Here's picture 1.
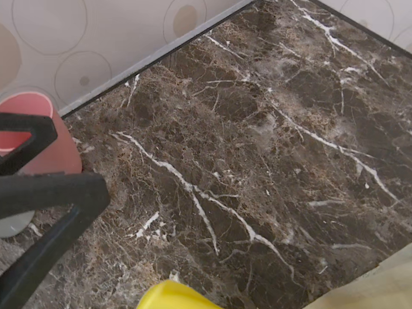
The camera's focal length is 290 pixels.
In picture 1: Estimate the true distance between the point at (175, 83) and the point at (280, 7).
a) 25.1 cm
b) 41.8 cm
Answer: a)
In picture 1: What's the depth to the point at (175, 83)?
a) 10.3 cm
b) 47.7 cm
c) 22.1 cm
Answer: b)
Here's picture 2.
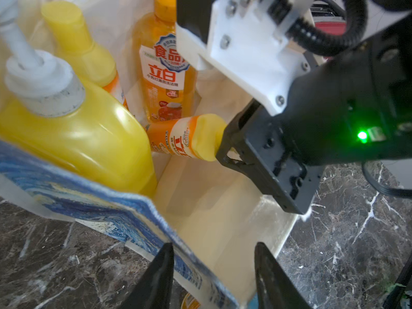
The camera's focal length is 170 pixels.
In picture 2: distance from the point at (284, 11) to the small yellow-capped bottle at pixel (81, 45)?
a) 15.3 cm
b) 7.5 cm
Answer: a)
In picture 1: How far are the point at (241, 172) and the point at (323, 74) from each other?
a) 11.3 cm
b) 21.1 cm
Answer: b)
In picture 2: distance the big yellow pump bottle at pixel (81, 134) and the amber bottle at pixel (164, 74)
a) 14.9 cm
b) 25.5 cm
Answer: a)
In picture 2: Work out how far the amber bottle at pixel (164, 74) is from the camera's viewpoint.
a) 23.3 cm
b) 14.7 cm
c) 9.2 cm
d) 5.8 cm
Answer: a)
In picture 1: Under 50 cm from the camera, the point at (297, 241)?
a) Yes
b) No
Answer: a)
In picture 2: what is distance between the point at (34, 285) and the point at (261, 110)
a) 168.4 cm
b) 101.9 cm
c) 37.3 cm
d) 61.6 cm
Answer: c)
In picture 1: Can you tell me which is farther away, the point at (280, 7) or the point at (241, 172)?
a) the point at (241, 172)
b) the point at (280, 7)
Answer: b)
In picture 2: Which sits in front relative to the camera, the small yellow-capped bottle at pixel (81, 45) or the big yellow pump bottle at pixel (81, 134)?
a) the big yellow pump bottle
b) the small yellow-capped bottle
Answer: a)
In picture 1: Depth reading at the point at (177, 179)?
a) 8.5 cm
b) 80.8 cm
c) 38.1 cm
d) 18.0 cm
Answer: c)
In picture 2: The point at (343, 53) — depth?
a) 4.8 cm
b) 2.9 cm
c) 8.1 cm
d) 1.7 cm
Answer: c)
